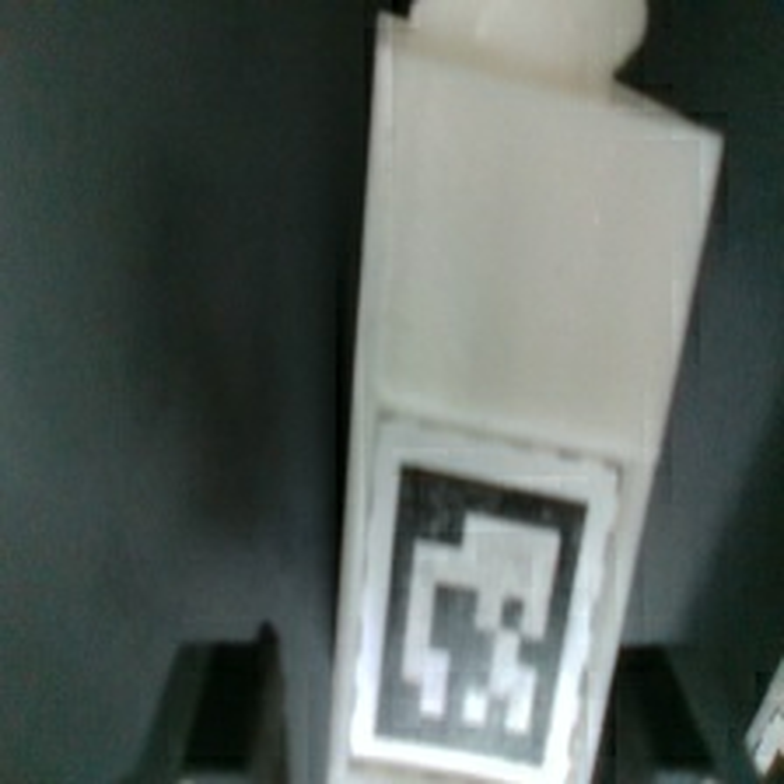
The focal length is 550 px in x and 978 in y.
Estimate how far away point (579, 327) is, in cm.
5.2
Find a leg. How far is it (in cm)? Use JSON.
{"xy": [509, 386], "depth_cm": 5.4}
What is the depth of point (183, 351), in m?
0.083
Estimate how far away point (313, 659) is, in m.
0.097
